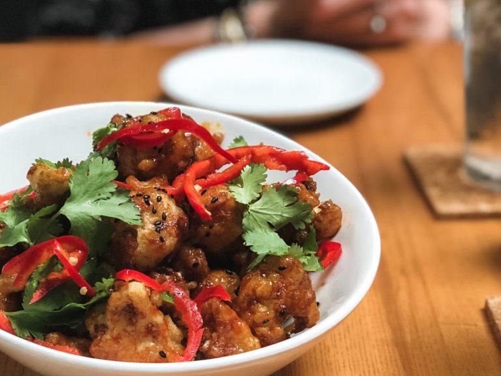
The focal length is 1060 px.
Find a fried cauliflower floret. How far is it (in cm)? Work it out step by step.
Position in the image: (161, 153)
Edges: (117, 153), (221, 140)
Size in the image = √((221 − 117)² + (153 − 140)²) = 105 px
Actual size ≈ 5.0 cm
Distance = focal length × actual size / size in the image = 1060 × 5.0 / 105 = 50.5 cm
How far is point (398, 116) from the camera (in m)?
0.798
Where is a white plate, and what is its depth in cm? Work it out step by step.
Position in the image: (272, 80)
Edges: (160, 78), (381, 82)
Size in the image = √((381 − 160)² + (82 − 78)²) = 221 px
Actual size ≈ 17.3 cm
Distance = focal length × actual size / size in the image = 1060 × 17.3 / 221 = 83.0 cm
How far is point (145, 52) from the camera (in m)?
0.935
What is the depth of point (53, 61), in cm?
89.7
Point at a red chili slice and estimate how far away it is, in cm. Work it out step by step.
Position in the image: (166, 131)
Edges: (104, 137), (235, 160)
Size in the image = √((235 − 104)² + (160 − 137)²) = 133 px
Actual size ≈ 6.3 cm
Distance = focal length × actual size / size in the image = 1060 × 6.3 / 133 = 50.2 cm
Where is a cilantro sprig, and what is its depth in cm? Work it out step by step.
Position in the image: (58, 302)
Edges: (14, 327), (108, 273)
Size in the image = √((108 − 14)² + (327 − 273)²) = 108 px
Actual size ≈ 4.7 cm
Distance = focal length × actual size / size in the image = 1060 × 4.7 / 108 = 46.1 cm
